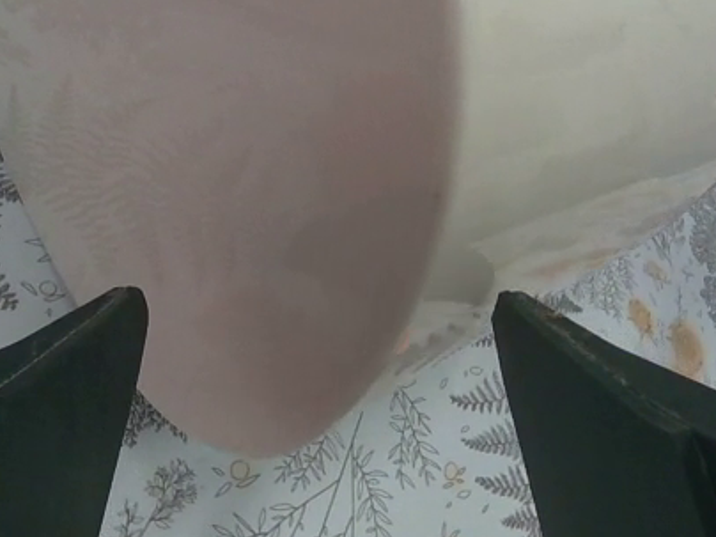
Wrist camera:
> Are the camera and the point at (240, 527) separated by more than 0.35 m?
no
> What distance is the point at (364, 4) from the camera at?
It's 10.3 cm away.
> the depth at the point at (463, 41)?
9.6 cm, roughly.
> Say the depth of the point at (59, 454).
The camera is 10.2 cm from the point at (59, 454).
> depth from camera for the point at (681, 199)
It's about 17.4 cm away.
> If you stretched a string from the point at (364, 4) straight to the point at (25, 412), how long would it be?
My estimate is 7.5 cm.
